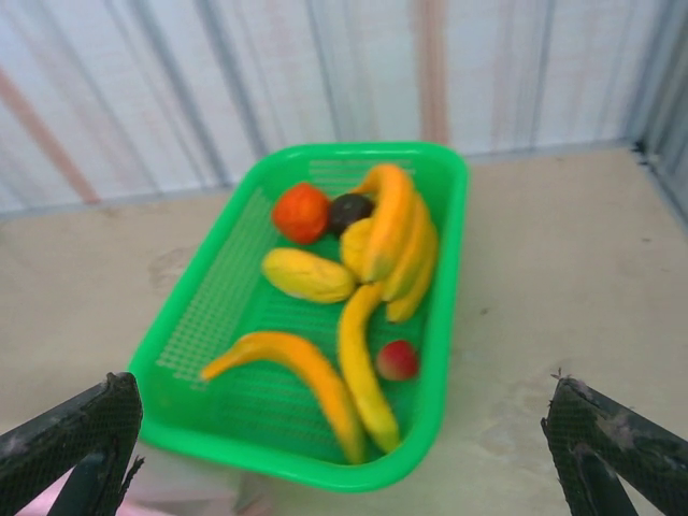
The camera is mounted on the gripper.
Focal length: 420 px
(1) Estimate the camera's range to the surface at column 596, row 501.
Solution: The camera is 7.7 cm from the surface at column 596, row 501.
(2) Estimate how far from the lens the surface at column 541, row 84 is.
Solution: Maybe 55.3 cm.
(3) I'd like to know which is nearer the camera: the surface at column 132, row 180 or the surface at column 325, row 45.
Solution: The surface at column 325, row 45 is nearer the lens.
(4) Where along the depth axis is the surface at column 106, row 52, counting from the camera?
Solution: Its depth is about 57.0 cm.
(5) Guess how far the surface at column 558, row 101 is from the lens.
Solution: About 56.8 cm.
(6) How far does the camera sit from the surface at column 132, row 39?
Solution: Roughly 55.5 cm from the viewpoint.
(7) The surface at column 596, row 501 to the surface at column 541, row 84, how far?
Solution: About 58.9 cm.
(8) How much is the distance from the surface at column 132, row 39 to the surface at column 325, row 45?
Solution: Best guess: 25.6 cm.
